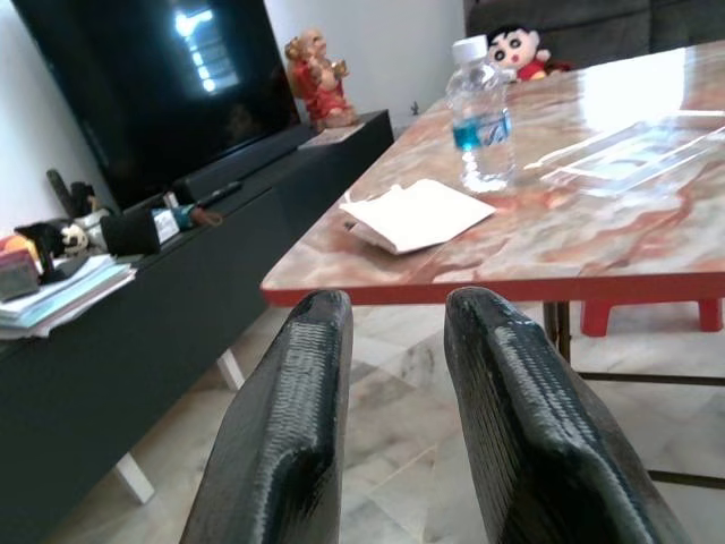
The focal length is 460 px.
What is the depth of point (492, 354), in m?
0.070
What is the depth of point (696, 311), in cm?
125.0
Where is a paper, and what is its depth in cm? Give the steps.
Location: (414, 214)
Endpoints: (353, 233), (473, 198)
Size in pixels = √((473 - 353)² + (233 - 198)²) = 125 px
Physical size ≈ 11.2 cm
Distance = focal length × physical size / size in pixels = 460 × 11.2 / 125 = 41.2 cm
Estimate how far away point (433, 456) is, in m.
1.054
